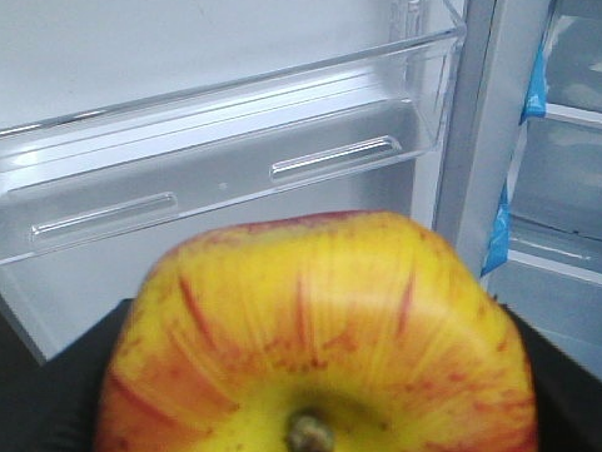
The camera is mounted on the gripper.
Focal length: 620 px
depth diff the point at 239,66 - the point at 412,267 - 293 millimetres.
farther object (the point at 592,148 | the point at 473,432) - The point at 592,148.
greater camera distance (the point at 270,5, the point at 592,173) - The point at 592,173.
